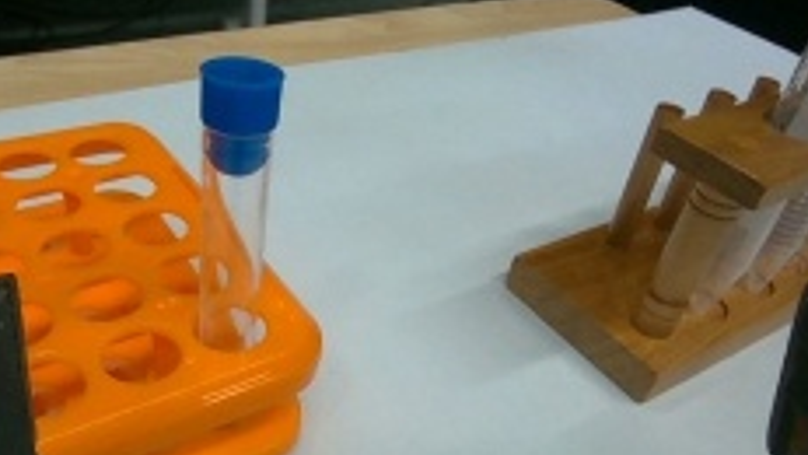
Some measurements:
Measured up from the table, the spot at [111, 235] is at 4.8 centimeters.
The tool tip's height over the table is 10.1 centimeters.
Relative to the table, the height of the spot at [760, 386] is 0.0 centimeters.
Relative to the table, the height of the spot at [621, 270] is 1.5 centimeters.
